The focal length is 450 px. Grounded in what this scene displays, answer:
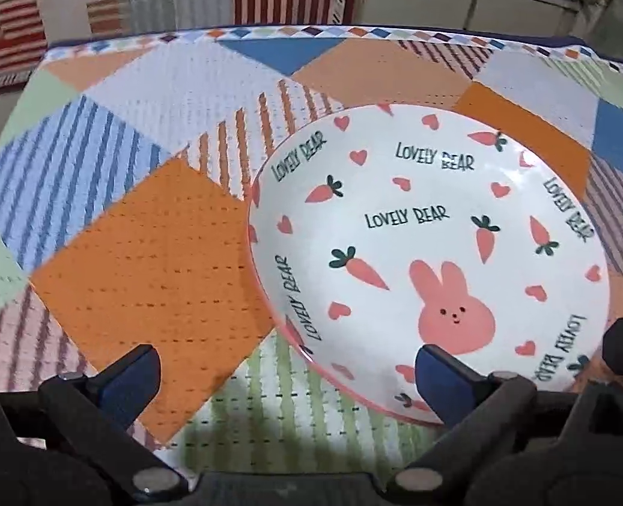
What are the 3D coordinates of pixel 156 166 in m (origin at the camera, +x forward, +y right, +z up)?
(0.274, -0.099, 0.056)

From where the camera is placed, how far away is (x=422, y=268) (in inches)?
9.28

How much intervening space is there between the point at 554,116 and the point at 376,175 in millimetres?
214

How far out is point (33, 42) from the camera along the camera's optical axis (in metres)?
0.940

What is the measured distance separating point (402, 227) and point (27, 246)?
22.1 cm

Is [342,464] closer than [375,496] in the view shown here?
No

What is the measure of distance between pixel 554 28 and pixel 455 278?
1.344m

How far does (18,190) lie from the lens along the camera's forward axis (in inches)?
9.97

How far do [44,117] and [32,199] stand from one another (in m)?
0.092

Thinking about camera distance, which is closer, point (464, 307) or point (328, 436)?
point (328, 436)

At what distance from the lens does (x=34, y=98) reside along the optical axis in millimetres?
313

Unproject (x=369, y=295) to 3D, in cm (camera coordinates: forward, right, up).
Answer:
(22.3, 2.9, -2.1)

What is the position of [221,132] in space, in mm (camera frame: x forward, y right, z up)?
(296, -61, 83)

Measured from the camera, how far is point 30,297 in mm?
212

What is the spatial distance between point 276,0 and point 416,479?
1.163 metres

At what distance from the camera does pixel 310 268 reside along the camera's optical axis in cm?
22.7

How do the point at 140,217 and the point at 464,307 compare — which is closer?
the point at 464,307

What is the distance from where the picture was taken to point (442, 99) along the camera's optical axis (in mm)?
343

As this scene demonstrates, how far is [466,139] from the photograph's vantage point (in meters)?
0.276

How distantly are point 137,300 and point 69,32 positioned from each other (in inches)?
42.84

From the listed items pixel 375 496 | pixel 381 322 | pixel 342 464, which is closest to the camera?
pixel 375 496

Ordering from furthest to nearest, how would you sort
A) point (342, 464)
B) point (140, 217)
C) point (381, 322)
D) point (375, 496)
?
point (140, 217) → point (381, 322) → point (342, 464) → point (375, 496)

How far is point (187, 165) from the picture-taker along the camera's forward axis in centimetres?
27.6
